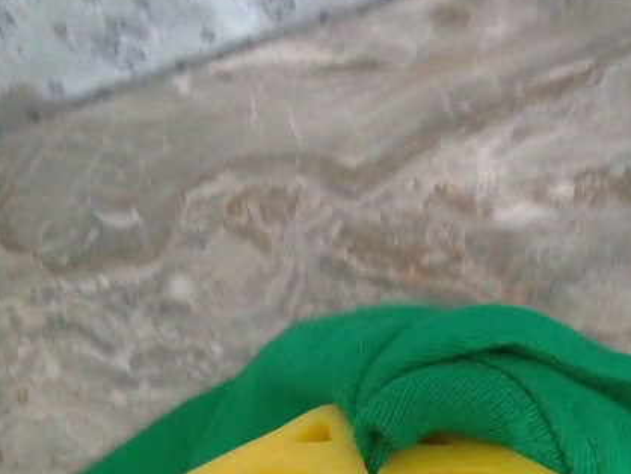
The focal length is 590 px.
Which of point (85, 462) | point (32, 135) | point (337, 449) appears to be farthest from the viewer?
point (32, 135)

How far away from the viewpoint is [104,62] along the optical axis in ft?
1.42

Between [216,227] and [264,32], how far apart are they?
163 mm

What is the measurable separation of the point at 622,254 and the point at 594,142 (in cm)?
8.0

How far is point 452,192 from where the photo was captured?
0.38 metres

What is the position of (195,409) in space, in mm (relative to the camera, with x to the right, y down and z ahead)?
(-67, 98, 344)

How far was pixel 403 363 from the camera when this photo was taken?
0.258 feet

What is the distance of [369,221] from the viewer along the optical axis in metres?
0.38

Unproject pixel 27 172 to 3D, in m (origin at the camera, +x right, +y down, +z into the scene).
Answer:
(-0.202, -0.046, 0.433)

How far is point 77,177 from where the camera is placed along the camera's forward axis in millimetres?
425

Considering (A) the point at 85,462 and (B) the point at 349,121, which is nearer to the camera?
(A) the point at 85,462

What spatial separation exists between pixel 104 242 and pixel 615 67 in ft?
1.21

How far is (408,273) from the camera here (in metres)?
0.36

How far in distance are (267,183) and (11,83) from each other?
19.5 cm

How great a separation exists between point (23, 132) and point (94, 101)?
5.5 centimetres

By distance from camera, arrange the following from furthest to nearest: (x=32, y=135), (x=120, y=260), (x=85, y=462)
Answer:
(x=32, y=135) → (x=120, y=260) → (x=85, y=462)

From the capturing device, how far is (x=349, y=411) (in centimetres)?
8.2

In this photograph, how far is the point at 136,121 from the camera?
1.433 ft

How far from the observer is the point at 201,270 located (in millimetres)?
382

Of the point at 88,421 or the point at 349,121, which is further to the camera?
the point at 349,121

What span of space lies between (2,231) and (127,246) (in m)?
0.09

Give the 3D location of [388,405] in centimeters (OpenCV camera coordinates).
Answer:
(0.9, 2.1, 7.5)

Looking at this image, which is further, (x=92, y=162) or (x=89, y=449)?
(x=92, y=162)
